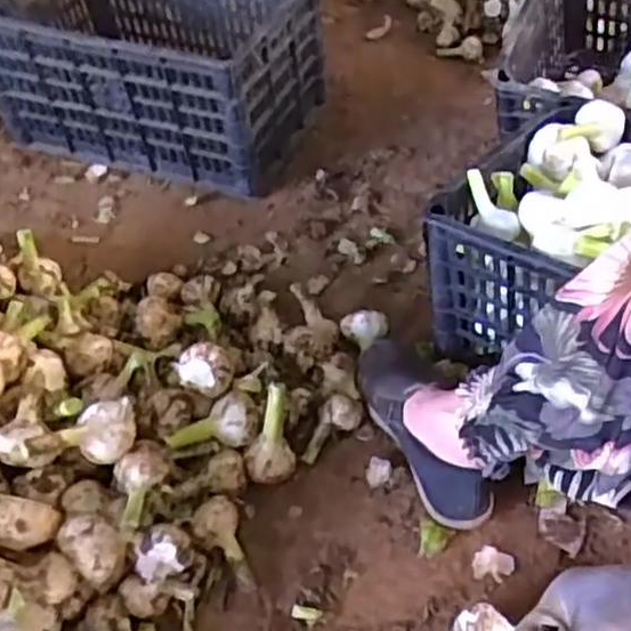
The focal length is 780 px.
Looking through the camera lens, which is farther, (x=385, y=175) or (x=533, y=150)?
(x=385, y=175)

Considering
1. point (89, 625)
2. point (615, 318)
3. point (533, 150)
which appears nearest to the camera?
point (615, 318)

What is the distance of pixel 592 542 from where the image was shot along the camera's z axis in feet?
2.433

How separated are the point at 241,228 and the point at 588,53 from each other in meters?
0.587

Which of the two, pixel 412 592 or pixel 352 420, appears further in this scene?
pixel 352 420

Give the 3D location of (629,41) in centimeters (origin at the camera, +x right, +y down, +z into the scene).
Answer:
(45.8, -40.0, 109.7)

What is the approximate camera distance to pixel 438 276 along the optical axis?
2.822 ft

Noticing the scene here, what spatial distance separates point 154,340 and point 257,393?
0.163 metres

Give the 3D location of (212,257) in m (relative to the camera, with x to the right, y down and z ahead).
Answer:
(-0.140, -0.081, 1.145)

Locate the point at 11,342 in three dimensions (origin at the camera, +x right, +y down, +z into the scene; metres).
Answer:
(-0.299, 0.029, 0.841)

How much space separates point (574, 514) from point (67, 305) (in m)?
0.625

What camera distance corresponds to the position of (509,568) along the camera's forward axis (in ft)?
2.451

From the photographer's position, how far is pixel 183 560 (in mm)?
740

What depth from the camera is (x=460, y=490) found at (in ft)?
2.527

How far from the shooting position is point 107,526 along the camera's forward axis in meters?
0.728

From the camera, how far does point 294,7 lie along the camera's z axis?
3.699 ft

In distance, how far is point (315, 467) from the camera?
86.7 centimetres

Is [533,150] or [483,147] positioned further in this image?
[483,147]

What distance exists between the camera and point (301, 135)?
1.251 metres

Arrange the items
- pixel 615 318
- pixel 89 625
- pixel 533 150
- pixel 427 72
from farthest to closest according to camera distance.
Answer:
pixel 427 72, pixel 533 150, pixel 89 625, pixel 615 318

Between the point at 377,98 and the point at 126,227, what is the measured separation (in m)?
0.463

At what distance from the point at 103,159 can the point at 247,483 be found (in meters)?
0.642

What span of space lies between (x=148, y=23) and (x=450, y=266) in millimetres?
740
